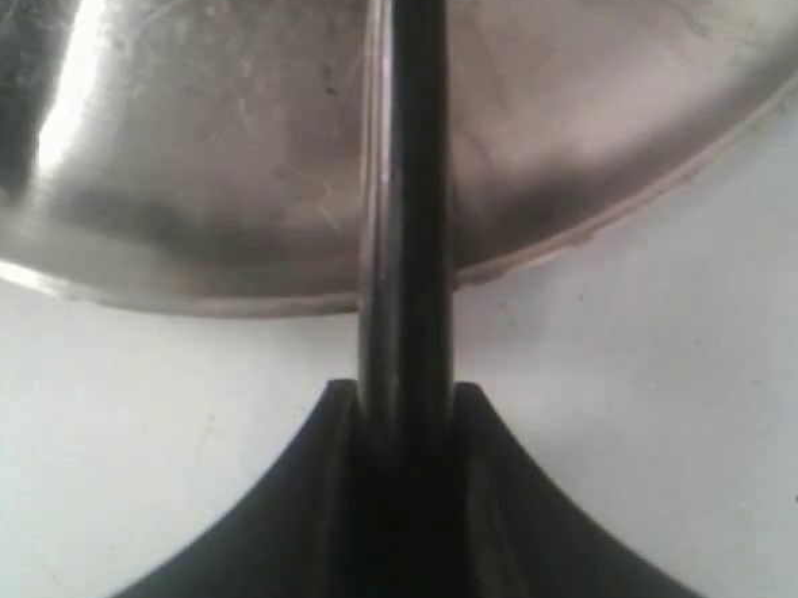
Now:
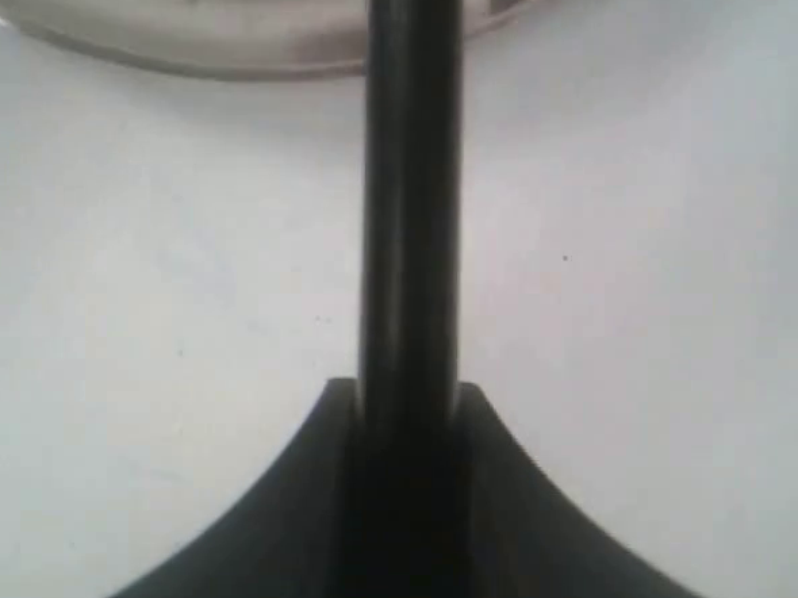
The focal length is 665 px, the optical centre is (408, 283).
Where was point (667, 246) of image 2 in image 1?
out of view
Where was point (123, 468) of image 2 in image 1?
out of view
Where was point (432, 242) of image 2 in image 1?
moved
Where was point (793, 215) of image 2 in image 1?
out of view
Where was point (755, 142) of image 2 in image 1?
out of view
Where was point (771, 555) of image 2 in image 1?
out of view
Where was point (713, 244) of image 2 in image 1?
out of view
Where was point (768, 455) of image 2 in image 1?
out of view
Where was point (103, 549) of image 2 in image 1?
out of view
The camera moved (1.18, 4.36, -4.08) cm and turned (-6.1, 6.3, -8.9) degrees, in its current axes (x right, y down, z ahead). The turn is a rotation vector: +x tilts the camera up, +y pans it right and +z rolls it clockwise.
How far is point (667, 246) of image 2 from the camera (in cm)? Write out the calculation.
Same point in image 1: out of view, so can't triangulate
Depth ≈ 19.2 cm
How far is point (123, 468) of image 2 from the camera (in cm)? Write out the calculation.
Same point in image 1: out of view, so can't triangulate
Depth ≈ 19.3 cm
